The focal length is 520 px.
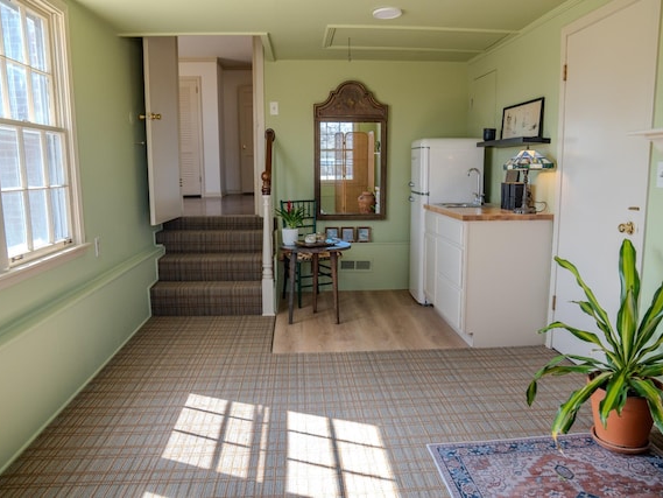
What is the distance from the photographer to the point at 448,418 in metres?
2.60

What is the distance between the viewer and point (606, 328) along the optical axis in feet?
7.80

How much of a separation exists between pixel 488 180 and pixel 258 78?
2352 millimetres

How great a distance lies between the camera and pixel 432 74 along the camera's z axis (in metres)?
5.07

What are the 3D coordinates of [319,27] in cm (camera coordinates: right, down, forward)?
(-8, -160, 372)

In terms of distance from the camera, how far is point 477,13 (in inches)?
131

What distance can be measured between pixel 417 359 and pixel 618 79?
200 centimetres

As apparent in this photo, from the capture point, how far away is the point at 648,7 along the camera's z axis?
2.53 meters

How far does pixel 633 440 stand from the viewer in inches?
88.4

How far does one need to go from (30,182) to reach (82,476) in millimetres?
1463

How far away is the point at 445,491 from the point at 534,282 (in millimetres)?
1954

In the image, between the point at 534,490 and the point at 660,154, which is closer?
the point at 534,490

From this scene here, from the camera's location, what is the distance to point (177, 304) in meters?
4.35

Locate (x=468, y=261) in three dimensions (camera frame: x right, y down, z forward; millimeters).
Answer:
(940, 87, 3514)

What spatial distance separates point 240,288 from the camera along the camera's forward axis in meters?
4.37

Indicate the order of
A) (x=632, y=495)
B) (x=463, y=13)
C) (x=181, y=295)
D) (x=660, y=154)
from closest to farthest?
(x=632, y=495) → (x=660, y=154) → (x=463, y=13) → (x=181, y=295)

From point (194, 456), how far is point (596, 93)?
2.89 m

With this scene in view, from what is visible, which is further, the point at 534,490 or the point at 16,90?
the point at 16,90

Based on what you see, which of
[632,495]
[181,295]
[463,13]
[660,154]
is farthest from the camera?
[181,295]

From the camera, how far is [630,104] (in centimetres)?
268

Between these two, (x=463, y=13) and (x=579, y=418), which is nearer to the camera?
(x=579, y=418)

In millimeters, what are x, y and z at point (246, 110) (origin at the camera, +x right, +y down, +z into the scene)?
(-1381, -2254, 8397)

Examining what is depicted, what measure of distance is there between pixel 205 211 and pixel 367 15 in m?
3.03
